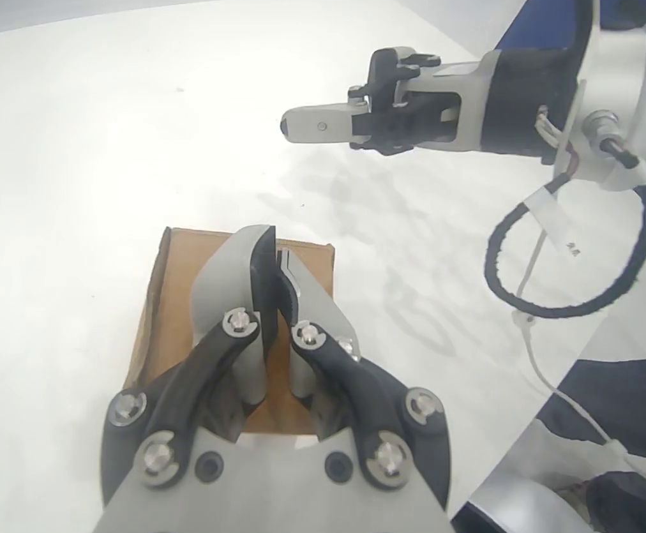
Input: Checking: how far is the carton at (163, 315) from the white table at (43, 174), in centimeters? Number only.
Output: 19.2
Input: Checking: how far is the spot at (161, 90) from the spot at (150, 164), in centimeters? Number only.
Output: 10.5
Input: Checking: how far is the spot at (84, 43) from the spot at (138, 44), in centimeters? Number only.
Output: 5.9
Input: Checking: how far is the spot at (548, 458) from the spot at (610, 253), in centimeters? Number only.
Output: 85.7
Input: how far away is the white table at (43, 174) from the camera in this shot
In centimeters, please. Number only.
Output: 20.7
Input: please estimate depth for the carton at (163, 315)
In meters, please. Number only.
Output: 0.134
